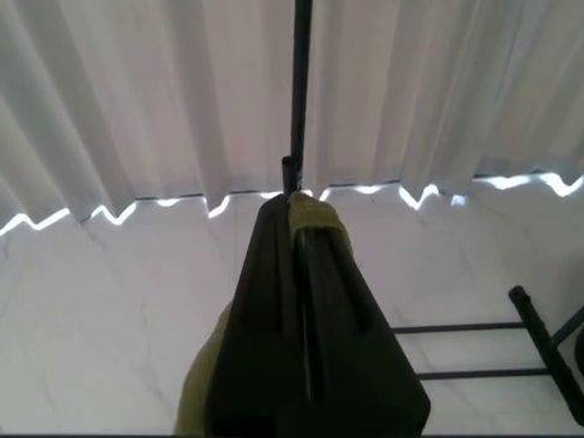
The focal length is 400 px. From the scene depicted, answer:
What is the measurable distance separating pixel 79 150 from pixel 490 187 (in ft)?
5.271

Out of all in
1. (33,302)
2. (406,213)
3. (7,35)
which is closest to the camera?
(7,35)

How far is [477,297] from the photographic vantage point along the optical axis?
4.359 feet

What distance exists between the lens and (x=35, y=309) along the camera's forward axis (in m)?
1.278

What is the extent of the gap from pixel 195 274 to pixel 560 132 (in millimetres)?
1446

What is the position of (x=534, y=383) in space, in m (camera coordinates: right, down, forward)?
(0.667, 0.456, 1.137)

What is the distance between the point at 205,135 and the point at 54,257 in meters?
0.760

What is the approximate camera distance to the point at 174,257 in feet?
4.725

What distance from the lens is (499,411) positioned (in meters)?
1.085

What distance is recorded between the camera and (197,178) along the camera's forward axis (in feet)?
5.122

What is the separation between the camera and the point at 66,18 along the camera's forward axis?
1071mm

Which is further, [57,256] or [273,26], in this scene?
[57,256]

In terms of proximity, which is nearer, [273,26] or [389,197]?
[273,26]

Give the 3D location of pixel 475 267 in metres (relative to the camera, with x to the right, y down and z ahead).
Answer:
(0.627, 0.167, 1.412)

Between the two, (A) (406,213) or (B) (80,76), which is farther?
(A) (406,213)

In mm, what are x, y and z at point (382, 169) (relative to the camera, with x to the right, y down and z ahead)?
(357, -195, 1611)

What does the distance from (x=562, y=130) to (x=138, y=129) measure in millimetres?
1565

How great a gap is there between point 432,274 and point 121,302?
42.28 inches

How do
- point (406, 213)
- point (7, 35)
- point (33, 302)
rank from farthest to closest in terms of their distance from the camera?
point (406, 213), point (33, 302), point (7, 35)

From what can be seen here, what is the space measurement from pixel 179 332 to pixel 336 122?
0.907m

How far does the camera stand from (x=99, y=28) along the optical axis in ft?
3.596

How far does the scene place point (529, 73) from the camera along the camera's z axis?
1.328 meters

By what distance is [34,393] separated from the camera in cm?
108.0
